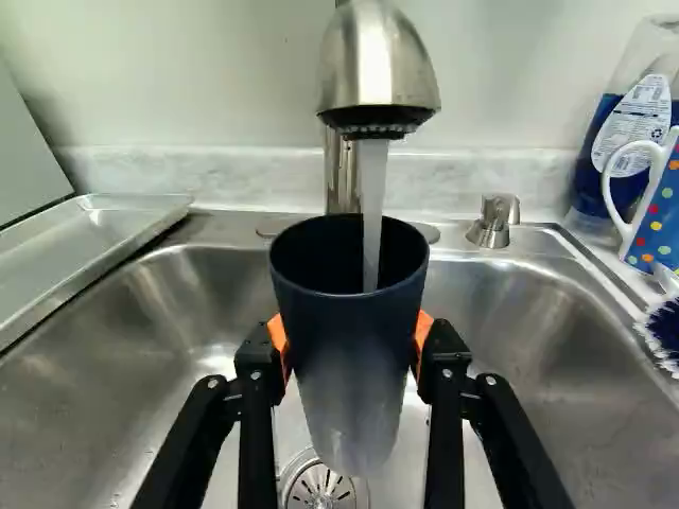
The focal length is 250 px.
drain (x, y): <321, 488>
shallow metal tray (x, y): <97, 243>
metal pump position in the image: <490, 224>
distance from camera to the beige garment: no beige garment in view
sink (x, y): <160, 350>
